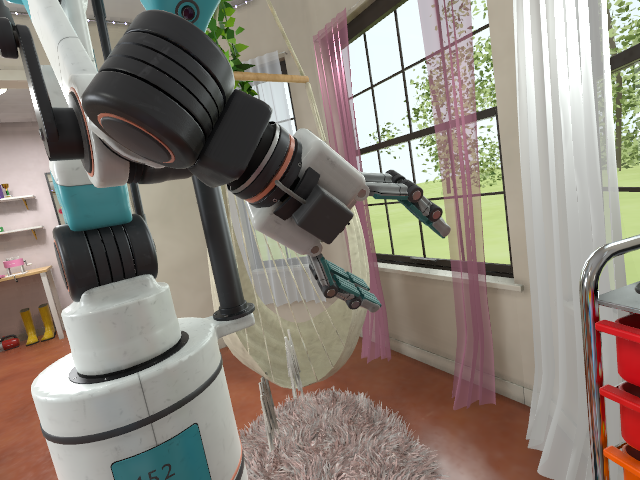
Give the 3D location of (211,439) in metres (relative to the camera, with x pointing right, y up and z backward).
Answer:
(-0.184, -0.338, -0.583)

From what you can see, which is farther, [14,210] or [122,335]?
[14,210]

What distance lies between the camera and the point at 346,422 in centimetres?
158.8

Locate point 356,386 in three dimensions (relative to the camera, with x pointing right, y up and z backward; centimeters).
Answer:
(20.2, -81.0, -190.5)

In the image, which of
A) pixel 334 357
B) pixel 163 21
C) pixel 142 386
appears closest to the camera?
pixel 163 21

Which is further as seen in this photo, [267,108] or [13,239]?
[13,239]

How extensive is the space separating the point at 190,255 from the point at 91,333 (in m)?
2.20

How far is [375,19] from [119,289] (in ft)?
6.28

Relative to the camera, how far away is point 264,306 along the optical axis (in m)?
1.60

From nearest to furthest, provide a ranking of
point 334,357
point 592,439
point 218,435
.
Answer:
point 592,439 < point 218,435 < point 334,357

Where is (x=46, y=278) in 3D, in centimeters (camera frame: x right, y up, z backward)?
(-291.6, -41.0, -367.2)

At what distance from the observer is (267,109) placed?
24.3 centimetres

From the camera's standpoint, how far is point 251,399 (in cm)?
195.8

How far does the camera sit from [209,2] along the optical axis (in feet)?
2.04

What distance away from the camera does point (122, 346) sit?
520 mm

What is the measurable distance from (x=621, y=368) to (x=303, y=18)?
2489 mm

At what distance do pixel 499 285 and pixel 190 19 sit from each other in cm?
146.3

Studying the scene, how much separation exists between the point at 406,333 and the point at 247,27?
2.30m

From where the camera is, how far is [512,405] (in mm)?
1548

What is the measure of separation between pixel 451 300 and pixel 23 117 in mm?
4721

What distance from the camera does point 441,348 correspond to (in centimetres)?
189.4

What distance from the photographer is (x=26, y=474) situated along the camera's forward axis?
1659mm

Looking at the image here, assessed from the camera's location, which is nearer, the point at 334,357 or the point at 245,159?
the point at 245,159
